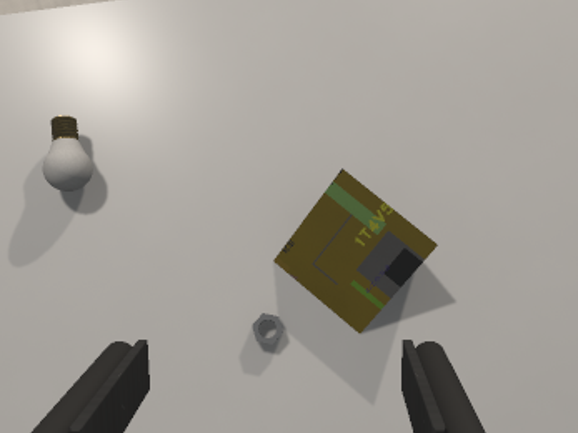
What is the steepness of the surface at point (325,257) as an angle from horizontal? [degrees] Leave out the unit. 34
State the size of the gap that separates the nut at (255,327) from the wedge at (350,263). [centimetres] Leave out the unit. 1.9
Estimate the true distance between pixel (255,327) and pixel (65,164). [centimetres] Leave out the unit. 11.5
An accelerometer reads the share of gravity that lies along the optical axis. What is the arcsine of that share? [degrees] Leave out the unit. 77
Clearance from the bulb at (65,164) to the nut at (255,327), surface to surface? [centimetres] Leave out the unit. 10.4
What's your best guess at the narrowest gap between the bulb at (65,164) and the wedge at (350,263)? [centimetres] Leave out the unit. 9.7
